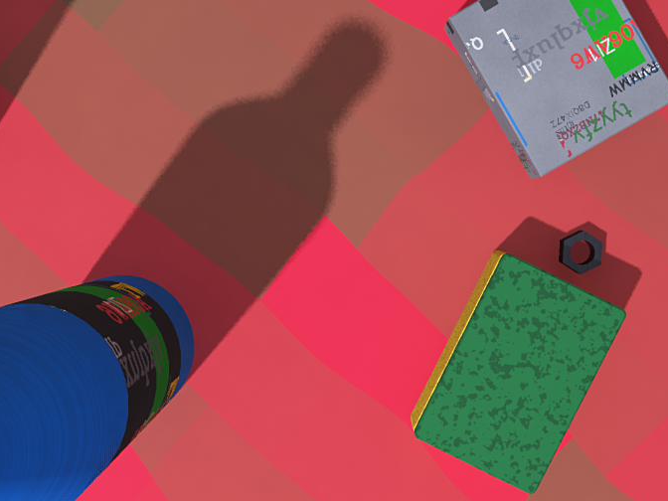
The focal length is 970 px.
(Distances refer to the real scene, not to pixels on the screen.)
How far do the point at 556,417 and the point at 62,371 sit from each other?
25.3 centimetres

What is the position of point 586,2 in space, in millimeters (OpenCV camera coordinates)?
(121, -119, 470)

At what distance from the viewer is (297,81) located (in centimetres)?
50.5

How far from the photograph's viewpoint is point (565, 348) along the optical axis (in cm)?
46.9

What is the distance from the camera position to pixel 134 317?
41.8 cm

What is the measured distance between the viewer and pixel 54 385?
12.21 inches

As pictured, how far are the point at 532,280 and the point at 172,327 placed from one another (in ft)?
0.572

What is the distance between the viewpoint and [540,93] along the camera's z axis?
1.552ft

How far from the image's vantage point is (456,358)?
18.53 inches

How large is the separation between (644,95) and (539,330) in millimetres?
124

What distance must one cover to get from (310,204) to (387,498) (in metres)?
0.160

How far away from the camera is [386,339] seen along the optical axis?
51.0 cm

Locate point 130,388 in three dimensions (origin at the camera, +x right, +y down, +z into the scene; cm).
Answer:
(-7.7, 5.2, 36.7)

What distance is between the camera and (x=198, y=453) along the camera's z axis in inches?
20.28

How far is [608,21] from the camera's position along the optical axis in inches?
18.53

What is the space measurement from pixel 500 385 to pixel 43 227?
0.821ft

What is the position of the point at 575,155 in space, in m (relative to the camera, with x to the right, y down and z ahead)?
(0.116, -0.046, 0.474)
